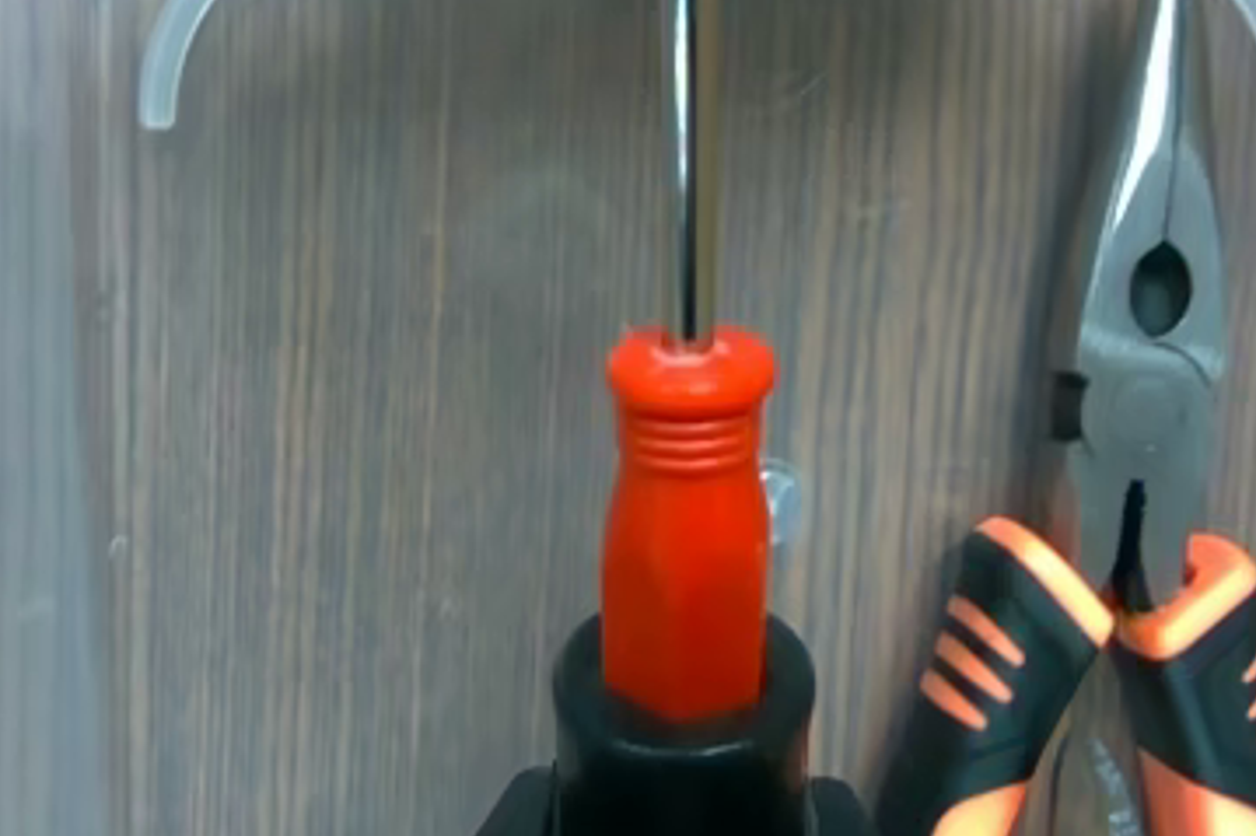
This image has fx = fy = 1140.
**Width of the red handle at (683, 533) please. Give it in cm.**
1.0 cm.

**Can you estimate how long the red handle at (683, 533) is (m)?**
0.024 m.

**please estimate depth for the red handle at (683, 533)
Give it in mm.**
71 mm.

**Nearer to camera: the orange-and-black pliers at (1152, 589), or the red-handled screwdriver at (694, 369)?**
The red-handled screwdriver.

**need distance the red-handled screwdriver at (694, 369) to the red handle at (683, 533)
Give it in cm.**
1.0 cm.

